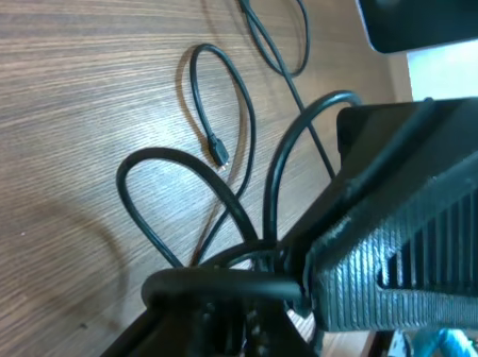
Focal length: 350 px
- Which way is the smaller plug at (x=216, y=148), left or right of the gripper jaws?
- Left.
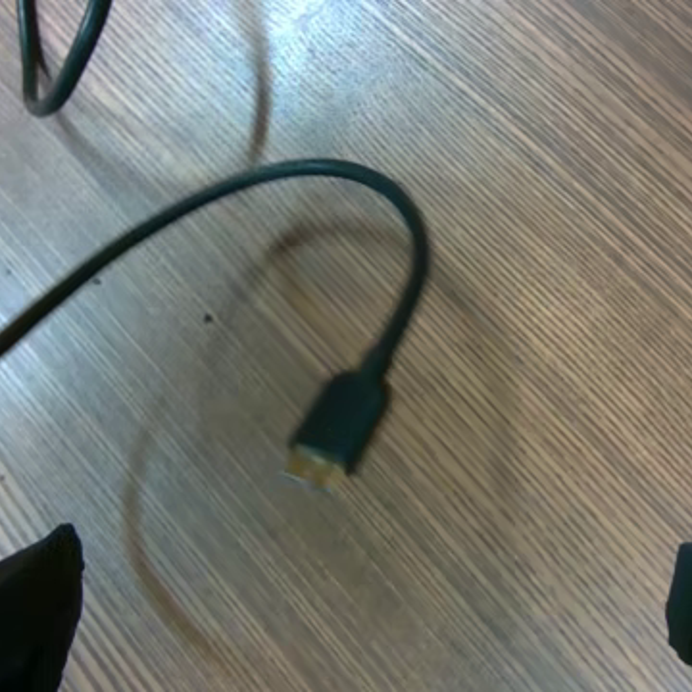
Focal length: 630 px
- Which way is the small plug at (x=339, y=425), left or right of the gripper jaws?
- Left.
